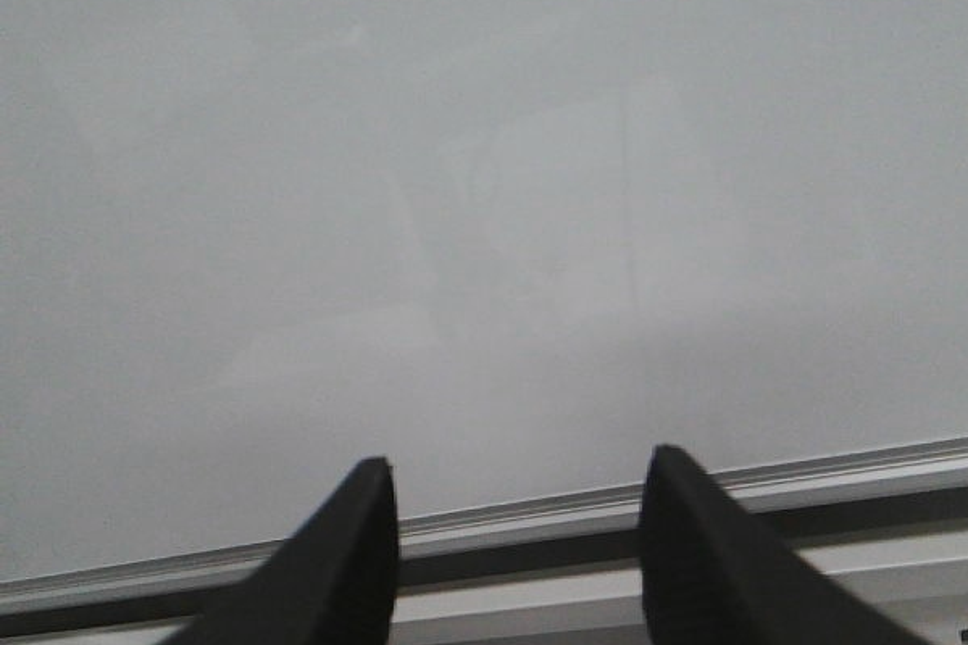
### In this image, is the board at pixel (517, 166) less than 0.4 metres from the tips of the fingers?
yes

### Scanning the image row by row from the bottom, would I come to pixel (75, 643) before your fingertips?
yes

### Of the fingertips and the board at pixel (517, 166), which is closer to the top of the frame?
the board at pixel (517, 166)

